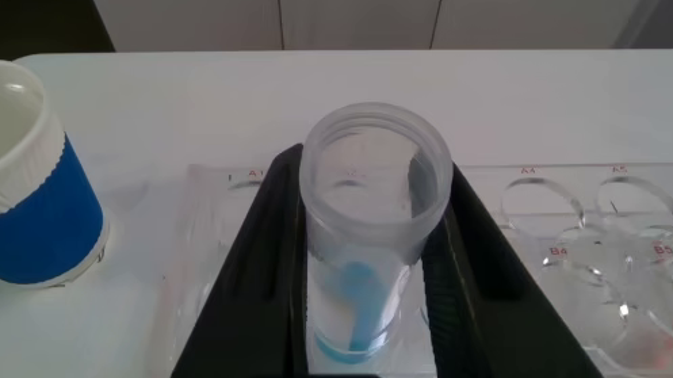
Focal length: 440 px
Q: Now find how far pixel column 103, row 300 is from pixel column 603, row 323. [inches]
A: Around 9.4 in
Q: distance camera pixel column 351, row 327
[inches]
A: Around 5.2 in
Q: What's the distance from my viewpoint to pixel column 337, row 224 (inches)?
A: Around 3.5 in
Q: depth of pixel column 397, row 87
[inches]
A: Around 11.9 in
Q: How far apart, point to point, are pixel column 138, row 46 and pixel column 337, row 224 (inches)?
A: Around 40.9 in
